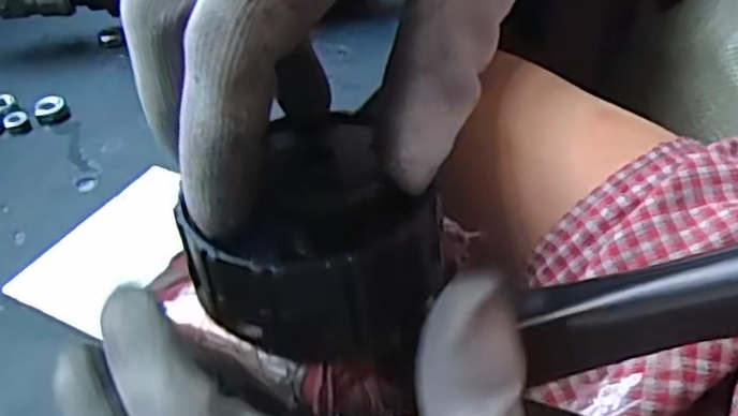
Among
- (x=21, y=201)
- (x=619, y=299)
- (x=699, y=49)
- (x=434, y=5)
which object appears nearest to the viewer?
(x=434, y=5)

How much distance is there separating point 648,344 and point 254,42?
11.8 cm

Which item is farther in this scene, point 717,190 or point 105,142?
point 717,190

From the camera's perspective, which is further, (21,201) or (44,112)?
(44,112)

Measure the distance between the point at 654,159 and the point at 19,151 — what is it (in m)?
0.310

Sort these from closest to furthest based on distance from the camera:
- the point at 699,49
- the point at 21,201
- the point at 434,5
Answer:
1. the point at 434,5
2. the point at 21,201
3. the point at 699,49

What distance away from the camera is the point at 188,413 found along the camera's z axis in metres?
0.155

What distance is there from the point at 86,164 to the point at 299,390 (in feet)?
0.532

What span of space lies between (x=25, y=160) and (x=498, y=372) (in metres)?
0.224

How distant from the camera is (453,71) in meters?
0.162

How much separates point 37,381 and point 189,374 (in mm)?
77

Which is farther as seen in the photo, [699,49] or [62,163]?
[699,49]

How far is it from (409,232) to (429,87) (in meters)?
0.034

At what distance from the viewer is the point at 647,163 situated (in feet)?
1.255

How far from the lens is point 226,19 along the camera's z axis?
0.461ft

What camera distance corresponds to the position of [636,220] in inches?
14.30

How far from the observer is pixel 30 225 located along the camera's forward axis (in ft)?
0.876

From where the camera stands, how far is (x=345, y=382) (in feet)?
0.579

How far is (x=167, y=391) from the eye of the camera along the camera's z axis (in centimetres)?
15.6

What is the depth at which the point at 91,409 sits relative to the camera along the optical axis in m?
0.174

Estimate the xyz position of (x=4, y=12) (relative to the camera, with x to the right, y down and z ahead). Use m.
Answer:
(-0.176, -0.095, 0.348)

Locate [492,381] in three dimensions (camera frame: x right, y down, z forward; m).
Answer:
(0.028, 0.039, 0.161)

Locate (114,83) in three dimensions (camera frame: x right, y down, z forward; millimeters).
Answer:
(-120, -59, 339)
